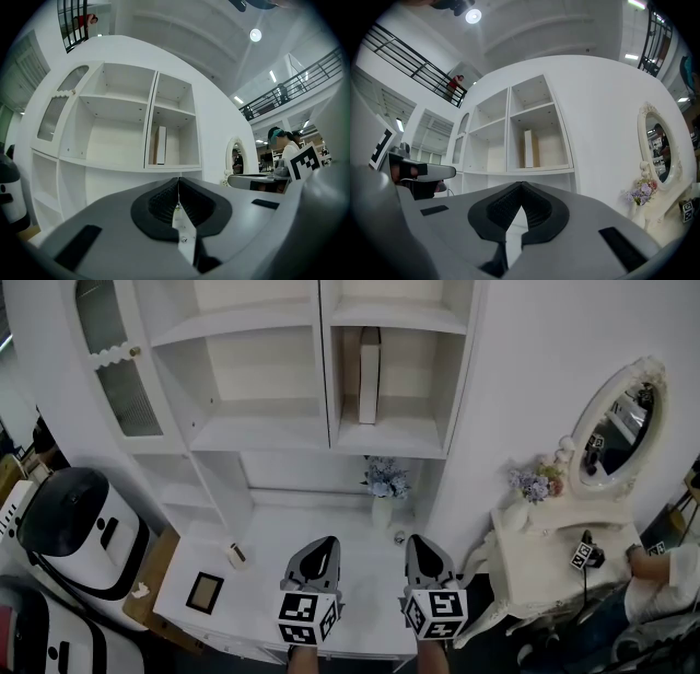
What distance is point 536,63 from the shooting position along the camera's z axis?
41.38 inches

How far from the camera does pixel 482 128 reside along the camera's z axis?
566 mm

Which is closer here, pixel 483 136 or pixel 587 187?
pixel 587 187

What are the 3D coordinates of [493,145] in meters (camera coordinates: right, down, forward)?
(-0.298, 0.058, 0.775)

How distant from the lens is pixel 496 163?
2.273 ft

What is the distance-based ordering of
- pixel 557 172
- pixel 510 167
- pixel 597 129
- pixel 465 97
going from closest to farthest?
1. pixel 557 172
2. pixel 510 167
3. pixel 597 129
4. pixel 465 97

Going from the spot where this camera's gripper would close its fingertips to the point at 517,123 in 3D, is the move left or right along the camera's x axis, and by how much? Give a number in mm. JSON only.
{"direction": "left", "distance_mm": 37}

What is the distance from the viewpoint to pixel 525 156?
17.49 inches

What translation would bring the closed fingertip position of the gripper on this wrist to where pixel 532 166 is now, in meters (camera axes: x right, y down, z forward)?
(0.051, 0.082, 0.299)

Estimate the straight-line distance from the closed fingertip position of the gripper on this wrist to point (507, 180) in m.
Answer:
0.580

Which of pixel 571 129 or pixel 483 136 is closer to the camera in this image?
pixel 571 129

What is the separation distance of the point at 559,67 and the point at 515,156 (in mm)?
1196

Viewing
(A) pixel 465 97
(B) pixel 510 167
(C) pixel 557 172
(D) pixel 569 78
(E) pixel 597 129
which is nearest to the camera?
(C) pixel 557 172

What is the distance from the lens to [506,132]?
44.5cm

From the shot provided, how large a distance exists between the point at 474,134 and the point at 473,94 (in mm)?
1663

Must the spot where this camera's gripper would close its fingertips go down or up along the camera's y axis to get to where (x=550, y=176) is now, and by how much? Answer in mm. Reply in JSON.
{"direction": "down", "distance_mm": 181}

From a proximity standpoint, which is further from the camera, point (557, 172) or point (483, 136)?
point (483, 136)

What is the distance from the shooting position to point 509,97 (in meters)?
0.541

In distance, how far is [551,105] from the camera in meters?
0.392

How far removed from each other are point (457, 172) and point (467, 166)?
11.0 cm

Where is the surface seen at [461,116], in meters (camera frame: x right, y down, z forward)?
(-0.733, -0.269, 0.809)

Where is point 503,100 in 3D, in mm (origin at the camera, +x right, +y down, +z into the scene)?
(-195, -365, 720)

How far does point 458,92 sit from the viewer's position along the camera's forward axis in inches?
78.34

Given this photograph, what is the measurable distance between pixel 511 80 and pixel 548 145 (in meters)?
1.145

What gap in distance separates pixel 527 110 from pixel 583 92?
591 millimetres

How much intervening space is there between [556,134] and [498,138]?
19.86 inches

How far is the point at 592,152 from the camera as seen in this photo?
1.416 feet
